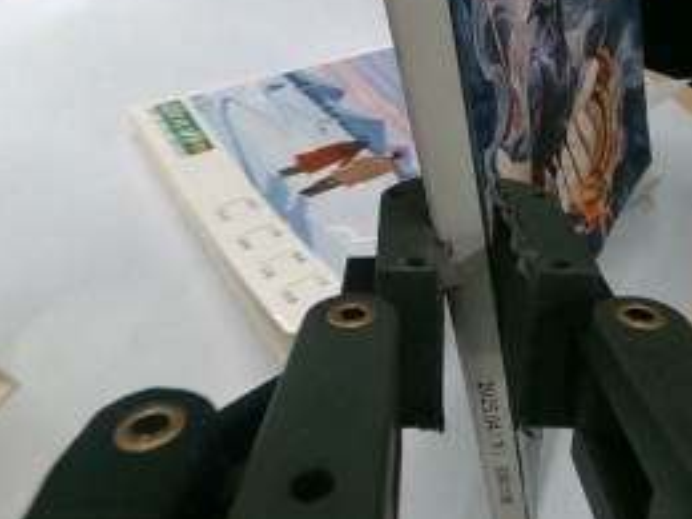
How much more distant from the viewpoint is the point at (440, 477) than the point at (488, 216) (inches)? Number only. 5.5
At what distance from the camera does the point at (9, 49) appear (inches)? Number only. 14.9
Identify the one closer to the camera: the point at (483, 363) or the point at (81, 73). point at (483, 363)
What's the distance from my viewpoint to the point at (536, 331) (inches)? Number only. 3.2
